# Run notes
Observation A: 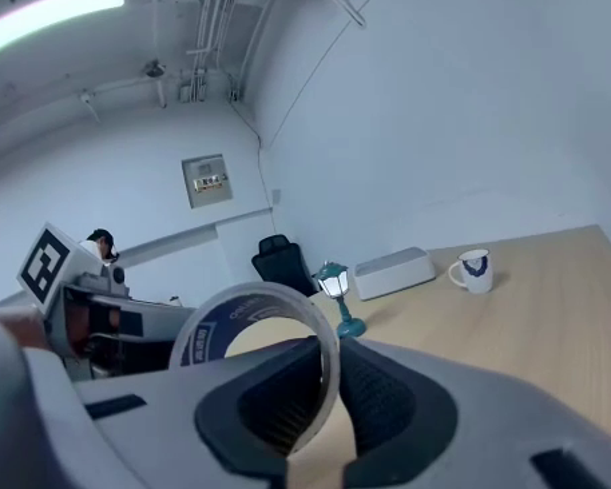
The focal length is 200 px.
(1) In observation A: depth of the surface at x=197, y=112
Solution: approximately 1.99 metres
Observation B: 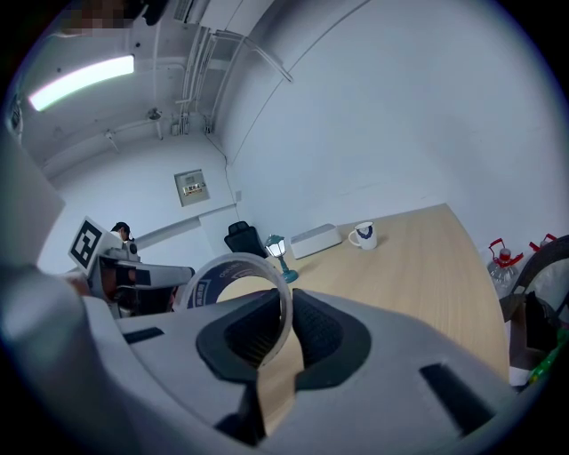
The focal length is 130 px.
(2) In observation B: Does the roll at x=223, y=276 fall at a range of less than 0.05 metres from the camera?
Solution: no
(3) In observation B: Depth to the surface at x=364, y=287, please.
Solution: approximately 0.29 metres
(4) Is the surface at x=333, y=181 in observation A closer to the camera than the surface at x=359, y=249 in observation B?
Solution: no
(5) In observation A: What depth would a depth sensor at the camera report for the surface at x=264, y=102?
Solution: approximately 1.87 metres
